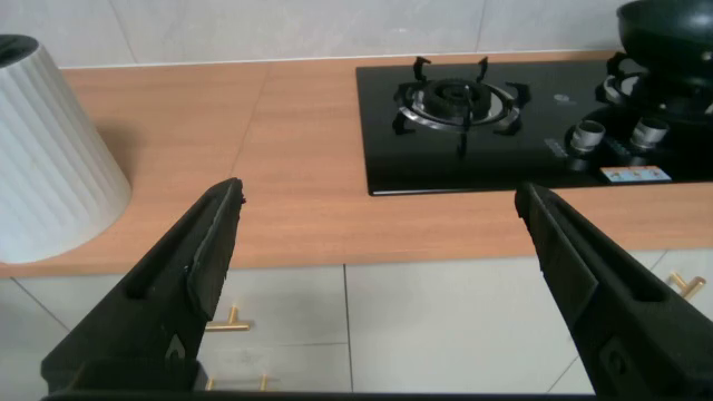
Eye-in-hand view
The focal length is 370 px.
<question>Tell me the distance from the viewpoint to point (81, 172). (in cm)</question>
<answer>39.8 cm</answer>
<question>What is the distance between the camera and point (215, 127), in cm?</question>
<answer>59.7 cm</answer>
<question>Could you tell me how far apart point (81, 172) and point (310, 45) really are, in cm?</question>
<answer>58.4 cm</answer>
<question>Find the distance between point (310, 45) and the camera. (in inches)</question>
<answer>33.0 in</answer>
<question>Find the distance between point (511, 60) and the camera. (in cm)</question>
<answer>82.2 cm</answer>
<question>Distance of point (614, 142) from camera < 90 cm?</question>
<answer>yes</answer>
